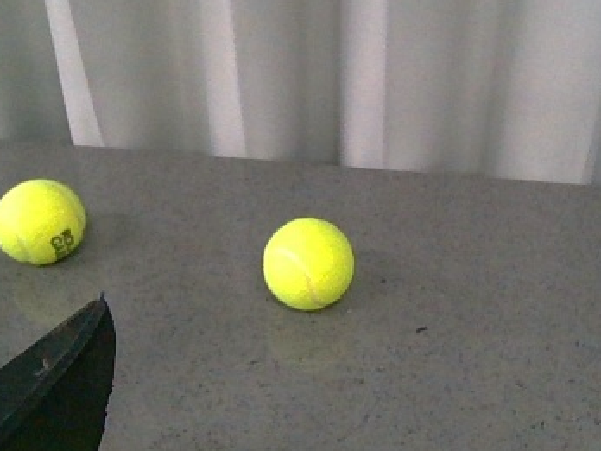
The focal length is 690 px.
**Question:** which is deeper the point at (x=232, y=448) or the point at (x=444, y=244)
Answer in a sentence.
**Answer:** Between the point at (x=232, y=448) and the point at (x=444, y=244), the greater distance from the camera belongs to the point at (x=444, y=244).

**Question:** which is deeper the point at (x=365, y=313) or the point at (x=14, y=132)
Answer in a sentence.
**Answer:** Between the point at (x=365, y=313) and the point at (x=14, y=132), the greater distance from the camera belongs to the point at (x=14, y=132).

**Question:** which is deeper the point at (x=159, y=215) or the point at (x=159, y=285)
Answer in a sentence.
**Answer:** Between the point at (x=159, y=215) and the point at (x=159, y=285), the greater distance from the camera belongs to the point at (x=159, y=215).

**Question:** Estimate the distance that separates the point at (x=159, y=215) and the point at (x=14, y=132). Answer in a sentence.
**Answer:** The straight-line distance between the point at (x=159, y=215) and the point at (x=14, y=132) is 25.9 centimeters.

**Question:** dist the point at (x=444, y=244) to the point at (x=365, y=313)? Answer in a sentence.
**Answer:** The point at (x=444, y=244) and the point at (x=365, y=313) are 11.8 centimeters apart.

**Question:** Can you tell how far the point at (x=130, y=247) is from the camera? Answer in a sentence.
**Answer:** The point at (x=130, y=247) lies at roughly 60.8 centimeters from the camera.

**Question:** Next, the distance between the point at (x=130, y=247) and the point at (x=232, y=448). Answer in a sentence.
**Answer:** The distance of the point at (x=130, y=247) from the point at (x=232, y=448) is about 23.6 centimeters.

